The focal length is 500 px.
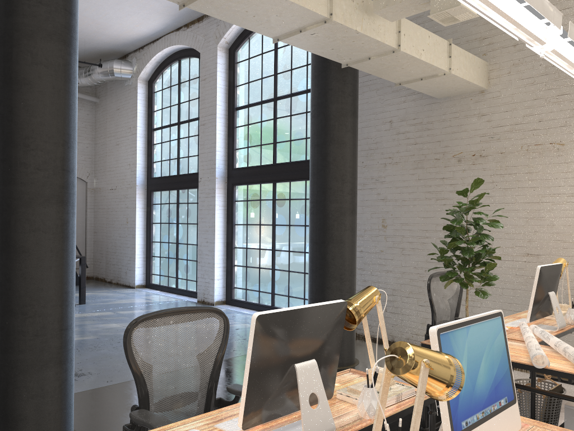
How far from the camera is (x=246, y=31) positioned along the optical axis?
886 cm

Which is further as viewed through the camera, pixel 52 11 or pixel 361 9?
pixel 361 9

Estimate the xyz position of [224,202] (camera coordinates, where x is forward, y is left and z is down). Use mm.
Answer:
(9193, 1156, -375)

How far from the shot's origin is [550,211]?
498cm

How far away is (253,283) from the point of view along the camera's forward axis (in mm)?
8767

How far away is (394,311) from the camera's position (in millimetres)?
6280

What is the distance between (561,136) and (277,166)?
440 cm

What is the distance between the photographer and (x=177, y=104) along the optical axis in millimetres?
10537

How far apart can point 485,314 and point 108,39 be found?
10.9 m

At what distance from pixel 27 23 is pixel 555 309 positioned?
4.09 m

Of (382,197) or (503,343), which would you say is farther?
(382,197)

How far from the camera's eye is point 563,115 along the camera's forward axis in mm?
4903

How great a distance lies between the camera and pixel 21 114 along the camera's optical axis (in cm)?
309

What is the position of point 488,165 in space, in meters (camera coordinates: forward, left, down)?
(5.43, -2.20, -0.63)

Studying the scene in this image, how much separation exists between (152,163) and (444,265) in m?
9.07

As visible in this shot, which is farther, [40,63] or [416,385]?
[40,63]

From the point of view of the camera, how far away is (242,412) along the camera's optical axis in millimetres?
1709

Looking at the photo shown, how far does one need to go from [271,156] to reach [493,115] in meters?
3.95

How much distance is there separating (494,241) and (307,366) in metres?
4.18

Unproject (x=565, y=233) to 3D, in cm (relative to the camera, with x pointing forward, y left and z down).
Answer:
(488, -273, 10)

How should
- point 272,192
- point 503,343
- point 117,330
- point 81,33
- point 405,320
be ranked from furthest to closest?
1. point 81,33
2. point 272,192
3. point 117,330
4. point 405,320
5. point 503,343

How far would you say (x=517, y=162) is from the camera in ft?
17.1

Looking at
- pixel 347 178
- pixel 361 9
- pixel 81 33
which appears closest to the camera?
pixel 361 9
